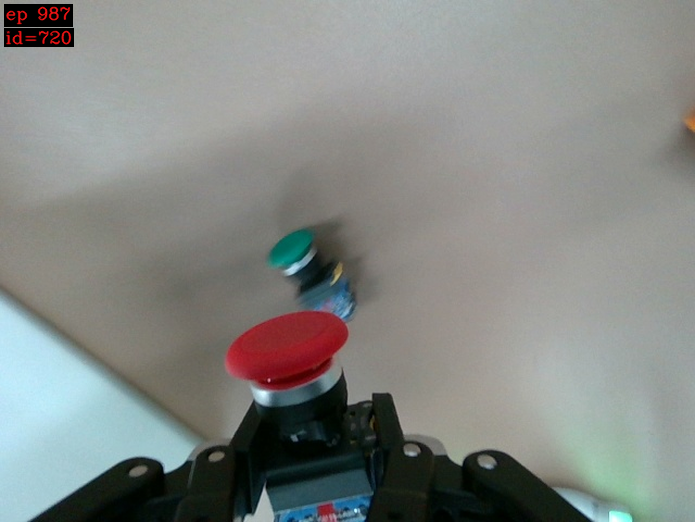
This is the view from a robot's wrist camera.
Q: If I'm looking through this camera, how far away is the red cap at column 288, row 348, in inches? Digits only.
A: 4.9
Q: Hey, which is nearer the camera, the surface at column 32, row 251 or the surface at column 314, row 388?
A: surface at column 314, row 388
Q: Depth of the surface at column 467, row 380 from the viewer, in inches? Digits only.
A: 15.9
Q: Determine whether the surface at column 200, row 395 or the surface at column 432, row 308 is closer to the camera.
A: surface at column 432, row 308
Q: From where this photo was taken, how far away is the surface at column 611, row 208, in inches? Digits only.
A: 12.5
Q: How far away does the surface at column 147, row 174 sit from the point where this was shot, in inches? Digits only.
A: 12.8
